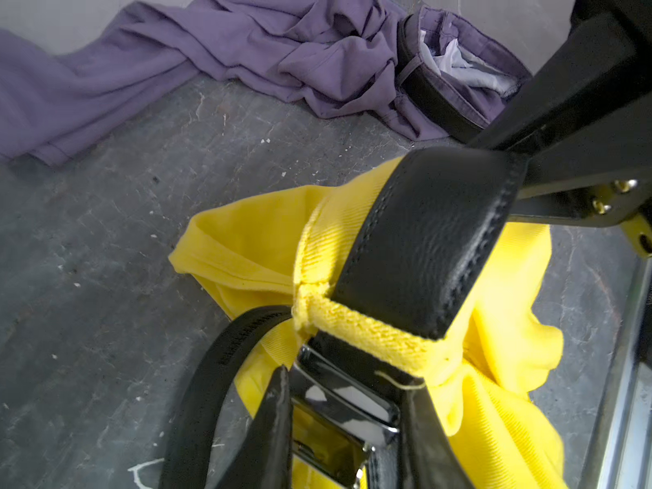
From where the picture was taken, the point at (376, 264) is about 7.6 centimetres away.
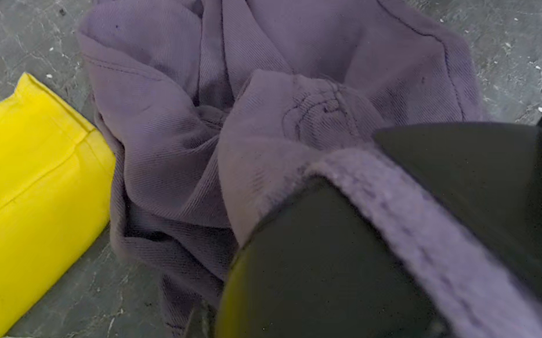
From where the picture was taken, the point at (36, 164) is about 28.2 centimetres away.
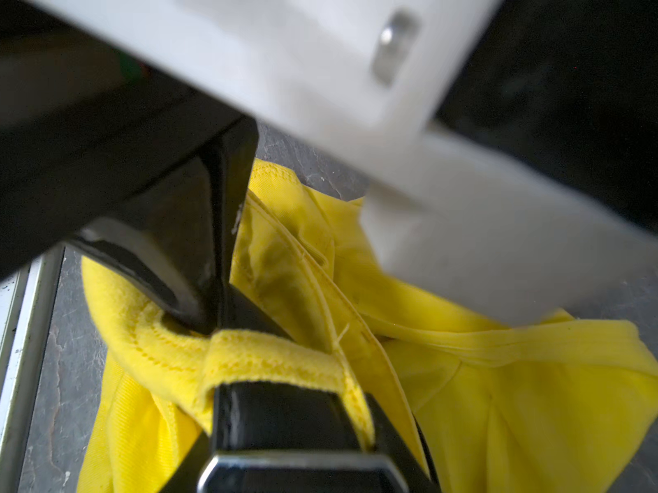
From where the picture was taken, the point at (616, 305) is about 28.7 centimetres away.
